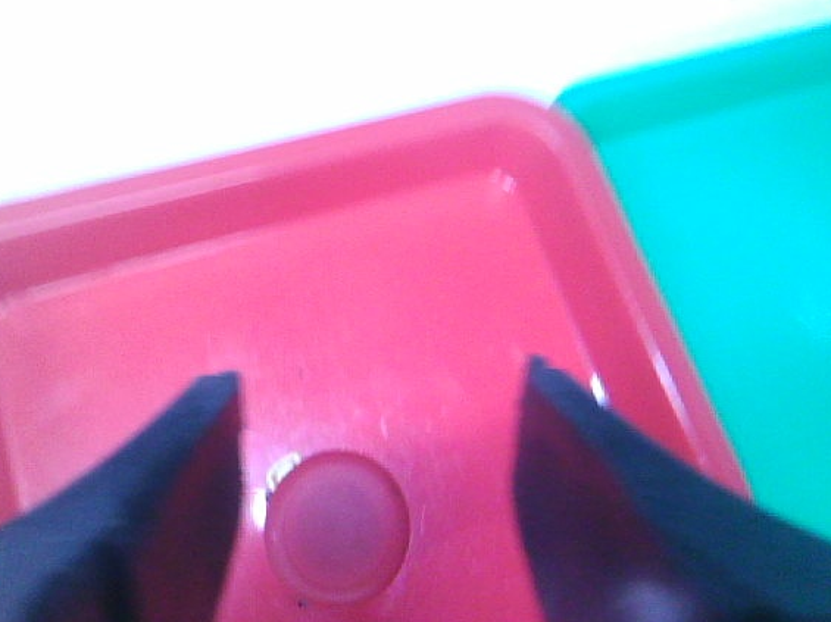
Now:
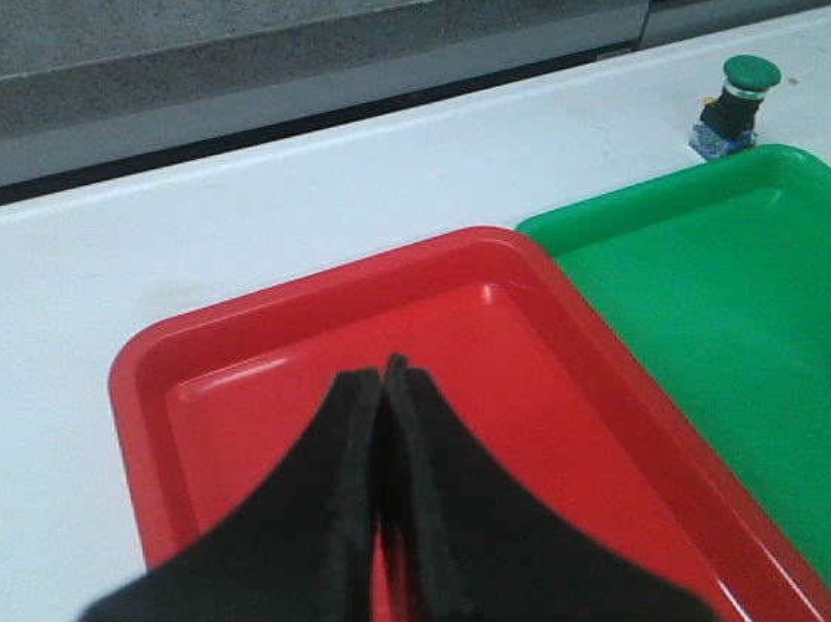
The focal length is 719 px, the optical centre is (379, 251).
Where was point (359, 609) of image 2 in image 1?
on the gripper
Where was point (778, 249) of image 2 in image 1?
out of view
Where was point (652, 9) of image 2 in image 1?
out of view
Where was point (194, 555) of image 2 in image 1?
on the gripper
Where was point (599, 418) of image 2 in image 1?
hidden
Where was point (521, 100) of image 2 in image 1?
out of view
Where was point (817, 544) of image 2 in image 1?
out of view
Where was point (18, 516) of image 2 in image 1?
out of view
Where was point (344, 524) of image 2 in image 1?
on the gripper
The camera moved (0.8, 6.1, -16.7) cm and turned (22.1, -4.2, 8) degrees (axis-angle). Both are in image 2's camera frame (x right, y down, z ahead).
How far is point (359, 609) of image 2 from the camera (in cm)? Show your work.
Same point in image 1: it moves with the camera, so can't triangulate
Depth ≈ 7.1 cm
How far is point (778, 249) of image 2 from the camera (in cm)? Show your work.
Same point in image 1: out of view, so can't triangulate
Depth ≈ 48.7 cm
